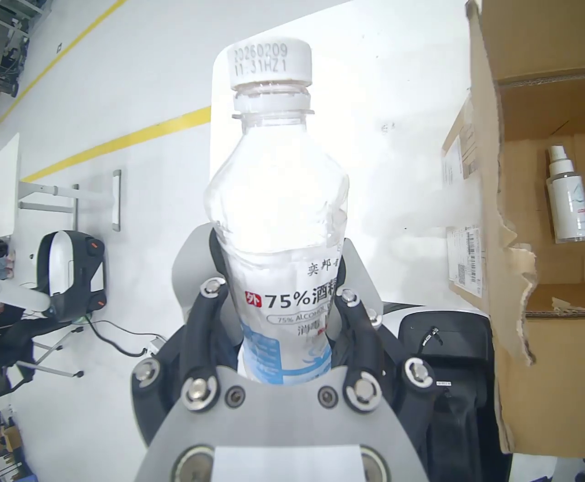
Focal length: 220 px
Of the bottle near (273, 204) and pixel (186, 161), the camera is farther from pixel (186, 161).
Of pixel (82, 60) and pixel (348, 323), the one nearer the lens is pixel (348, 323).
Measured from the camera, pixel (155, 258) is 146 centimetres away.
